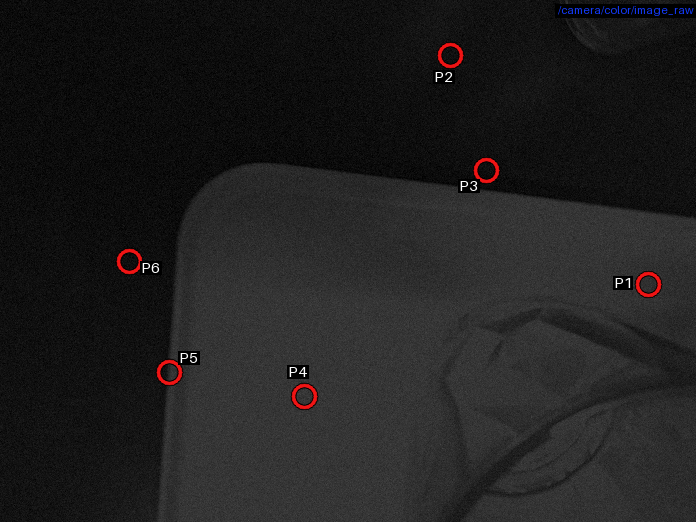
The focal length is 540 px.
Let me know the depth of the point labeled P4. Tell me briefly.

Approximately 0.241 m.

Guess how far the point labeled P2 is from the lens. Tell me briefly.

0.257 m.

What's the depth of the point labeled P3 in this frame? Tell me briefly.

Somewhere near 0.260 m.

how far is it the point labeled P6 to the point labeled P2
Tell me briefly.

Best guess: 0.168 m.

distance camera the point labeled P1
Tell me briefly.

Depth: 0.273 m.

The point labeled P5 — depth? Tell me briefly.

Depth: 0.227 m.

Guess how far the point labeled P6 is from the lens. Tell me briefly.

Approximately 0.231 m.

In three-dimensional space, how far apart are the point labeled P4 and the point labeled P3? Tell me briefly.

Estimated: 0.131 m.

